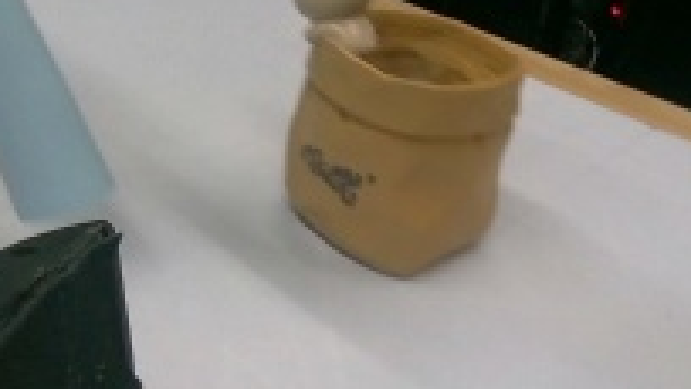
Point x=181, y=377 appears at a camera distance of 222 mm.
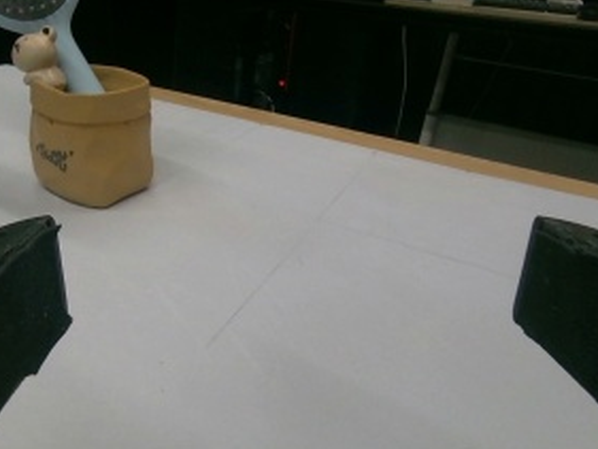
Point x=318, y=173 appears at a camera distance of 379 mm.
